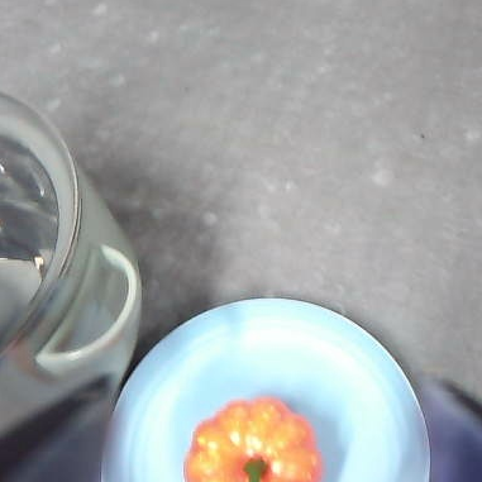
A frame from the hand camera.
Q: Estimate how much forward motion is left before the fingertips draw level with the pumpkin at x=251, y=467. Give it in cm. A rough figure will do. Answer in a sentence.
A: In the pointing direction, the distance still to close between the jaws and the pumpkin at x=251, y=467 is 14 centimeters.
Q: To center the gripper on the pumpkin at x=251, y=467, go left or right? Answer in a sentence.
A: Horizontally, the pumpkin at x=251, y=467 is offset from the gripper to the left.
